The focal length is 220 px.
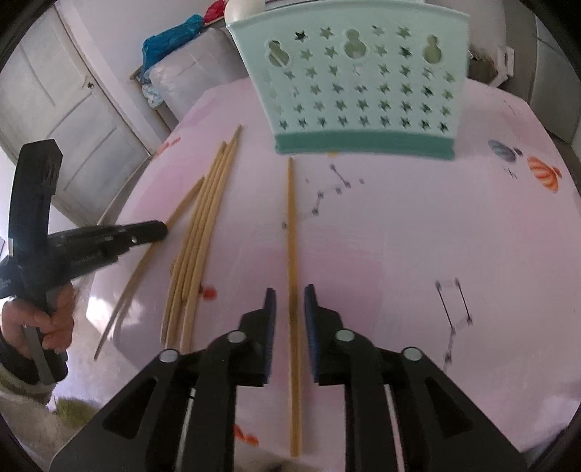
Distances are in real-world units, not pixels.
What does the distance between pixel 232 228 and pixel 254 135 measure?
0.14 m

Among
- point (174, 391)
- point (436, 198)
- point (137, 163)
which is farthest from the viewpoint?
point (137, 163)

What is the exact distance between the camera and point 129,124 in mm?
1232

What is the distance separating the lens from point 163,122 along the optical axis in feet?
4.11

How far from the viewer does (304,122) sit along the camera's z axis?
183 mm

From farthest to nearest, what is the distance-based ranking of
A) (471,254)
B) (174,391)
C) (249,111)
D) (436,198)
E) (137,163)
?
1. (137,163)
2. (249,111)
3. (436,198)
4. (471,254)
5. (174,391)

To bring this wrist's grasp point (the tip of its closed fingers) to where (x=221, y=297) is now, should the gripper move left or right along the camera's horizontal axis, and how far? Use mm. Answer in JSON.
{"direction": "left", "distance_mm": 48}

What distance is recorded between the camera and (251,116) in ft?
0.94

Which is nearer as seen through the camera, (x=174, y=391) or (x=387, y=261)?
(x=174, y=391)

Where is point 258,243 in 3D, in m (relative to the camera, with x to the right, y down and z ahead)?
(-0.023, 0.003, 0.169)

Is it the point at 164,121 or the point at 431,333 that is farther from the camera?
the point at 164,121

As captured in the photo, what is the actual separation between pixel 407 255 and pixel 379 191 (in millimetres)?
59

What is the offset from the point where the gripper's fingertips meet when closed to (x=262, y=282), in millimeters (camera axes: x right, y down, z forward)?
(-18, -7, 21)

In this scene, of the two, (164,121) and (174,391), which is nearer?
(174,391)

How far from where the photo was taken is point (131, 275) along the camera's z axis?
0.18m

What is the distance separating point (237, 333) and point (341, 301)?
7.4 cm

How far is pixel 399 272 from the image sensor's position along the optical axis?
0.13 meters

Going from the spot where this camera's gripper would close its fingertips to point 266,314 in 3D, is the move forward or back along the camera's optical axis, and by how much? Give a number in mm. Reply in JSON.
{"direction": "back", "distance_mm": 39}

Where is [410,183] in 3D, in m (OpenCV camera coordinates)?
(0.101, -0.046, 0.160)

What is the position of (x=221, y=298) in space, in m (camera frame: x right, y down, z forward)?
(-0.047, 0.042, 0.151)

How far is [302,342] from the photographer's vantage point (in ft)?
0.40

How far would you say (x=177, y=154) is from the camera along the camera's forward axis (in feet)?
0.95

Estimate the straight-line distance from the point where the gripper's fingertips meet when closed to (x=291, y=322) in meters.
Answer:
0.01

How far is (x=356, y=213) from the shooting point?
0.16 metres

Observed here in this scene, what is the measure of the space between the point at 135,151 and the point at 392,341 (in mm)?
1992

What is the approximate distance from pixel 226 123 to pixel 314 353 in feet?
1.08

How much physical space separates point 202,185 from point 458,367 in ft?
0.89
